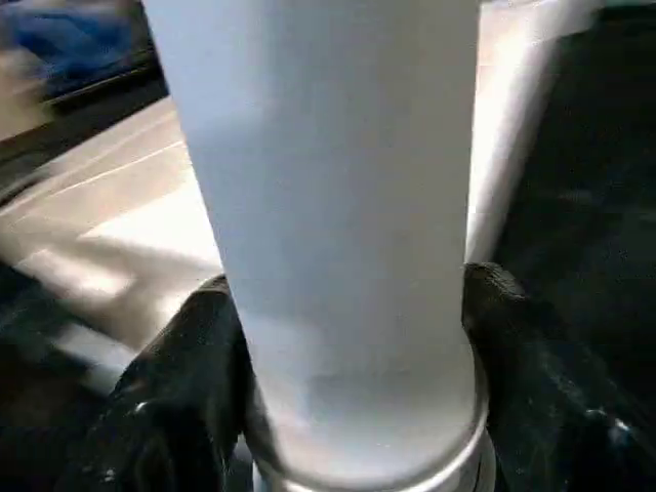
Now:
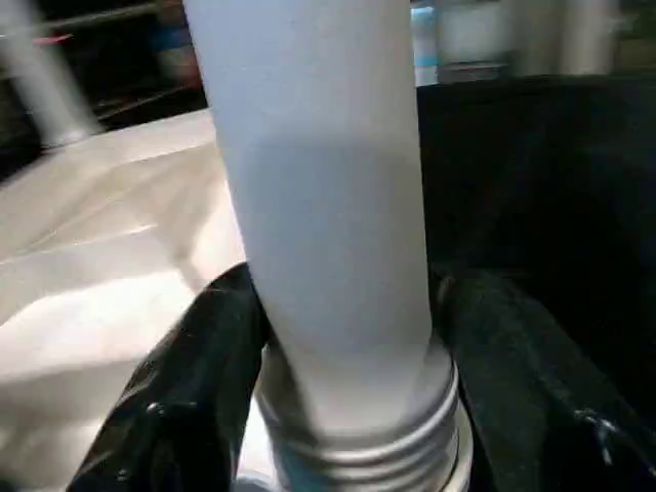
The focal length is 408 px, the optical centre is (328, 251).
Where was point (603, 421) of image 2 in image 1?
on the gripper
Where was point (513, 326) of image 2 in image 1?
on the gripper
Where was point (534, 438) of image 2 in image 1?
on the gripper
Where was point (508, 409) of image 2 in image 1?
on the gripper
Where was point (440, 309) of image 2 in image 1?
on the gripper
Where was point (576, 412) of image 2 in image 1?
on the gripper
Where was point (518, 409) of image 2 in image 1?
on the gripper
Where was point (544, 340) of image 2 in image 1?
on the gripper
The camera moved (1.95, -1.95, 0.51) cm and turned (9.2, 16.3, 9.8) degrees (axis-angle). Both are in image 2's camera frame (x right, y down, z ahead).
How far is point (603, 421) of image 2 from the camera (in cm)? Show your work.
Match in image 1: it moves with the camera, so can't triangulate
Depth ≈ 4.3 cm
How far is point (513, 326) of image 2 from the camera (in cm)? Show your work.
Match in image 1: it moves with the camera, so can't triangulate
Depth ≈ 5.7 cm
